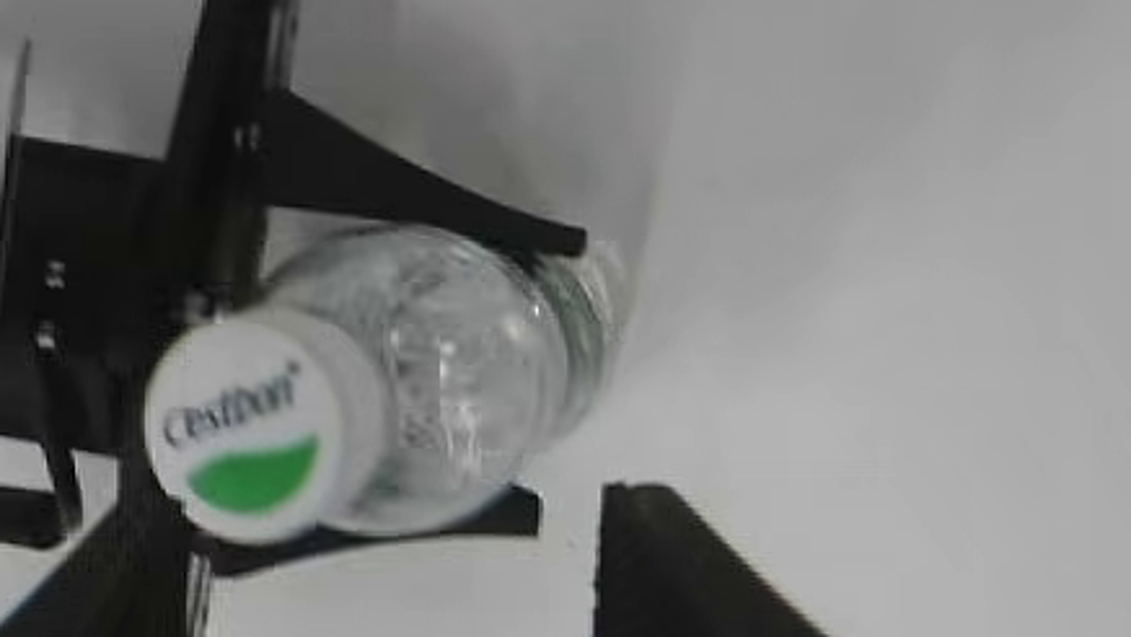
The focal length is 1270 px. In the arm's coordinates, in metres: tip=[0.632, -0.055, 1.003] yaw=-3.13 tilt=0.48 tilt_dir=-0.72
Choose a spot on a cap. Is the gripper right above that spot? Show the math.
Cap: pixel (249, 436)
Spot straight below the gripper: (685, 324)
Gap right in the picture ≈ -0.036 m
Gap up in the picture ≈ 0.003 m
Picture right, in the arm's axes = (cos(yaw), sin(yaw)) = (cos(-3.13), sin(-3.13)) = (-1.000, -0.012)
Picture up, in the arm's axes = (-sin(yaw), cos(yaw)) = (0.012, -1.000)
Move = gap right · picture right + gap up · picture up = -0.036 · (-1.000, -0.012) + 0.003 · (0.012, -1.000) = (0.036, -0.003) m
Target = tip + move = (0.632, -0.055) + (0.036, -0.003) = (0.668, -0.058) m
Length of the move = √(0.036² + (-0.003)²) = 0.036 m
Lined up (within 0.02 m)? 0.036 ≥ 0.02, so no
